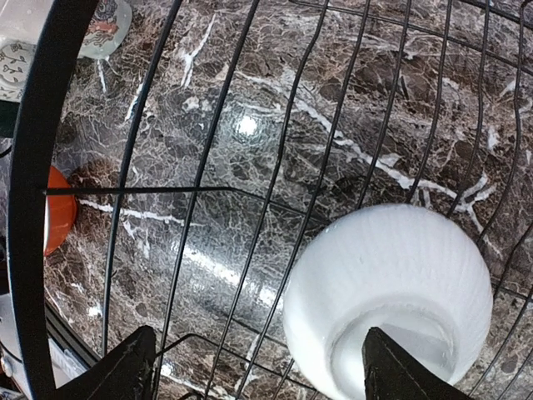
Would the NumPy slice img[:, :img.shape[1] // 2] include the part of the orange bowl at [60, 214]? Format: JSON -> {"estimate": "yes"}
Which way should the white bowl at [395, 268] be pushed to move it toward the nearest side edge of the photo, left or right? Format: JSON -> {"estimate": "right"}
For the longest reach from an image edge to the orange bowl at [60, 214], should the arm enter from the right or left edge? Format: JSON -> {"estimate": "right"}
